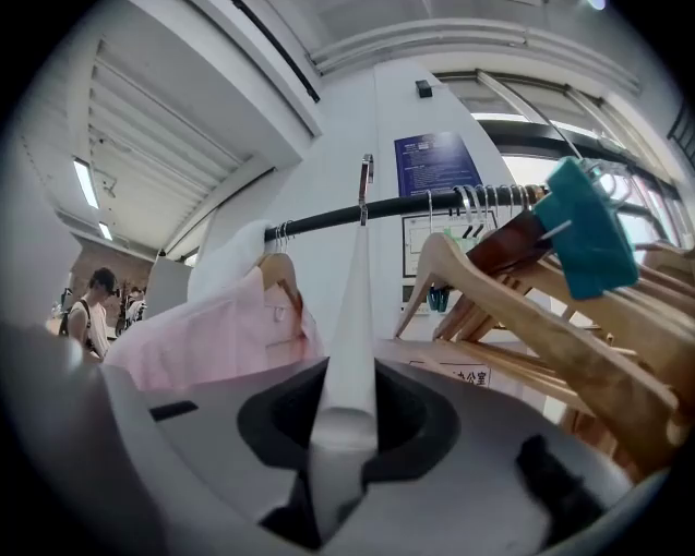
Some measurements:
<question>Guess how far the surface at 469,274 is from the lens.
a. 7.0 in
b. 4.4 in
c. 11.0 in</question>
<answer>b</answer>
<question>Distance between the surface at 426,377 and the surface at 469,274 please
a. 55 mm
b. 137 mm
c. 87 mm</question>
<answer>c</answer>
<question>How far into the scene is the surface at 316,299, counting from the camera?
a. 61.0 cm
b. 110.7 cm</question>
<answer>a</answer>
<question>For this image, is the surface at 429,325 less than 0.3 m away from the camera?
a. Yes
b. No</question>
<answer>b</answer>
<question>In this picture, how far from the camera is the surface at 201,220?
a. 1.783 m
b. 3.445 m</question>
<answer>a</answer>
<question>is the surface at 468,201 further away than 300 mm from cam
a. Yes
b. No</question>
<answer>b</answer>
